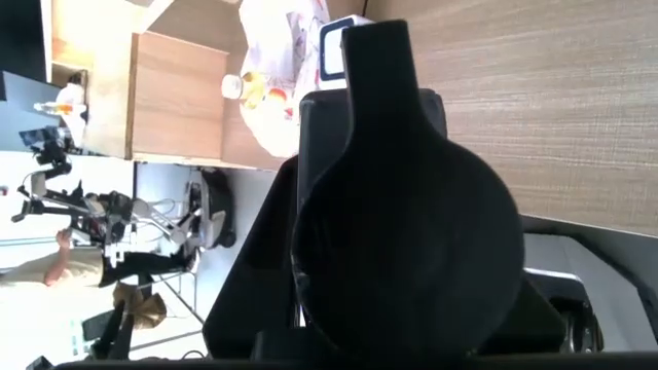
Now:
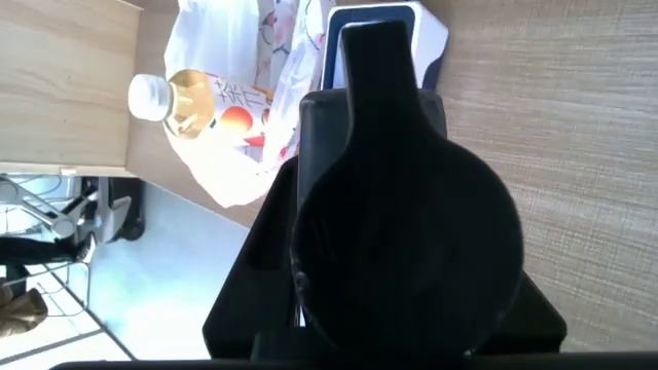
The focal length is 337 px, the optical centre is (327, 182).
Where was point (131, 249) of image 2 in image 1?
[226, 256]
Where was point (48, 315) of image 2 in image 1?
[166, 315]
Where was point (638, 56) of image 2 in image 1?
[463, 19]
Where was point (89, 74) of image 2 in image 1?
[199, 98]
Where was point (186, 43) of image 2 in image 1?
[253, 65]
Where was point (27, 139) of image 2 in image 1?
[166, 140]
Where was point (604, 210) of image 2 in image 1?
[455, 101]
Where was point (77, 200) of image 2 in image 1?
[187, 216]
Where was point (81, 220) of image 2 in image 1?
[189, 233]
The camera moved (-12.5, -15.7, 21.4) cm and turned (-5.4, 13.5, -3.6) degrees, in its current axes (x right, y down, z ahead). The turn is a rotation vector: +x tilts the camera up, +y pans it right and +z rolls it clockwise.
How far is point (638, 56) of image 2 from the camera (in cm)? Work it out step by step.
In image 1: (463, 19)
Lens distortion: small
Corrected for the turn = (463, 19) rotated by (5.4, -13.5, 3.6) degrees = (392, -3)
Parallax in x = 392 − 638 = -246 px
Pixels from centre = 392 − 327 = 65 px
Depth = (focal length × move right − pixels from centre × move ahead) ÷ parallax = (337 × (-12.5) − 65 × 21.4) ÷ (-246) = (-4212.5 − 1391) ÷ (-246) = -5603.5 ÷ (-246) = 22.8 cm
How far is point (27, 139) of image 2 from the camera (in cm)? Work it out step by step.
In image 1: (166, 140)
Lens distortion: small
Corrected for the turn = (166, 140) rotated by (5.4, -13.5, 3.6) degrees = (54, 83)
Parallax in y = 83 − 139 = -56 px
Pixels from centre = 83 − 182 = -99 px
Depth = (focal length × move down − pixels from centre × move ahead) ÷ parallax = (337 × (-15.7) − (-99) × 21.4) ÷ (-56) = (-5290.9 − (-2118.6)) ÷ (-56) = -3172.3 ÷ (-56) = 56.6 cm
